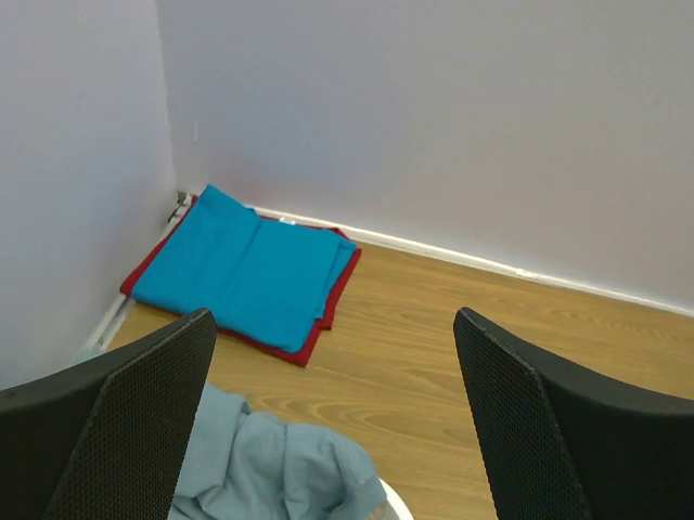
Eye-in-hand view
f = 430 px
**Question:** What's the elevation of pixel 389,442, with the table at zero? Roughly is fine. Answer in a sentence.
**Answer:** Its height is 0 inches.

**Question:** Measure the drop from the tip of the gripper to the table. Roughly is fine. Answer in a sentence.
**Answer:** I'd estimate 14 inches.

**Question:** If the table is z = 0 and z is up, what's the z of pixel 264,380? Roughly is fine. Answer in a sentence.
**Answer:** It's 0 inches up.

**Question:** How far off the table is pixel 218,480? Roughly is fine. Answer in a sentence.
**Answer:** Its height is 4 inches.

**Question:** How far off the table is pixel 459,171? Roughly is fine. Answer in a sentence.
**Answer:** Its height is 6 inches.

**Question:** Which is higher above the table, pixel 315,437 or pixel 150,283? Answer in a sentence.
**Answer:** It's pixel 315,437.

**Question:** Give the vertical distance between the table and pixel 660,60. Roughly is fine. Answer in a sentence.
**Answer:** Its height is 14 inches.

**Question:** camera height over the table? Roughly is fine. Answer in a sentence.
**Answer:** The camera is at 18 inches.

